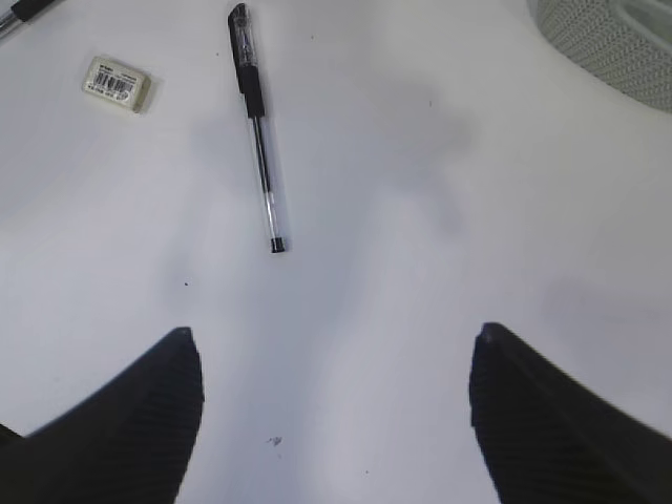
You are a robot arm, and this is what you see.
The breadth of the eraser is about 2.4 centimetres.
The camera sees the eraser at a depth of 30.7 centimetres.
